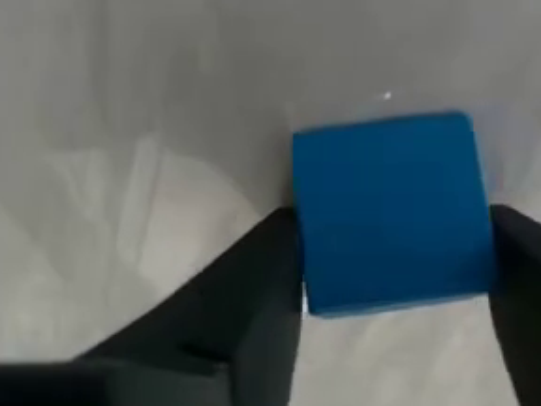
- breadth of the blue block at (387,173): 3 cm
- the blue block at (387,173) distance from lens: 10 cm
